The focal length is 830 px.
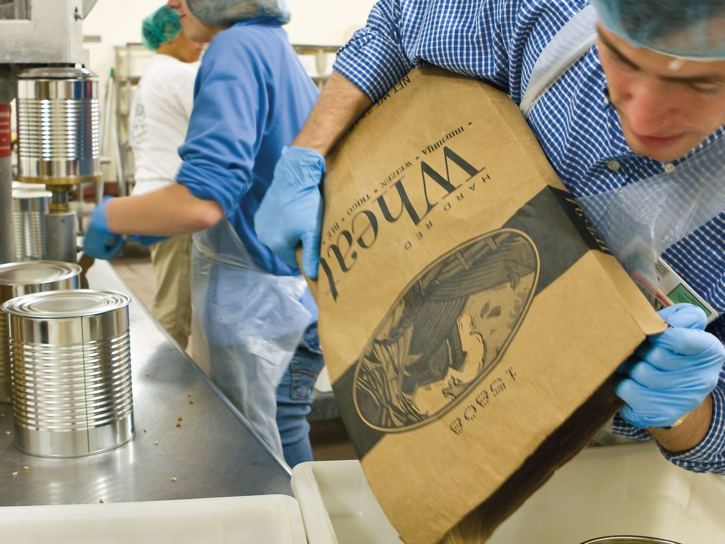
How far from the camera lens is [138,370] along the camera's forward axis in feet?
4.82

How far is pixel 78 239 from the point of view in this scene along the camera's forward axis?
79.4 inches

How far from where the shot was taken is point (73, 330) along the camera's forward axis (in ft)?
3.36

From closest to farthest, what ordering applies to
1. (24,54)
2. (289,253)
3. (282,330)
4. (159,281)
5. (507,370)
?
(507,370) < (289,253) < (24,54) < (282,330) < (159,281)

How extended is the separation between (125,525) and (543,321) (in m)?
0.44

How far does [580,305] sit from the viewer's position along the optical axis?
66 centimetres

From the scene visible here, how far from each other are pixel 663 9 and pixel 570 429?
0.35 m

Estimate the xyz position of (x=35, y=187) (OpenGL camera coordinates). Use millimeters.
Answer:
(-1068, 274, -2657)

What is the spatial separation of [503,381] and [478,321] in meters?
0.06

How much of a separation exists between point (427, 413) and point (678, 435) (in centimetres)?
28

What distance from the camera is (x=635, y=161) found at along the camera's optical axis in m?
0.88

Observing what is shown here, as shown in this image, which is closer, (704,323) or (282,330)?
(704,323)

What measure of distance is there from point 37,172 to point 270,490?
2.13 ft

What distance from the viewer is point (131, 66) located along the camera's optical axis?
7468 millimetres

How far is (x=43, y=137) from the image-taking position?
128cm

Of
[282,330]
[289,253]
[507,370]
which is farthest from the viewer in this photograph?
[282,330]

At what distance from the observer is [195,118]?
1.53 metres

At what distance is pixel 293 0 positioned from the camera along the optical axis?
8252 millimetres

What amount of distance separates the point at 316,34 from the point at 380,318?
26.4 ft

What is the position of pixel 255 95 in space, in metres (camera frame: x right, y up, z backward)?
(-0.20, 0.33, -1.54)

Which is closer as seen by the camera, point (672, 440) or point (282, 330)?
point (672, 440)

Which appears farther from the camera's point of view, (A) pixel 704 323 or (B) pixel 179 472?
(B) pixel 179 472

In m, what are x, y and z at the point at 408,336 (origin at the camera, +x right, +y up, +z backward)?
(0.04, -0.06, -0.76)
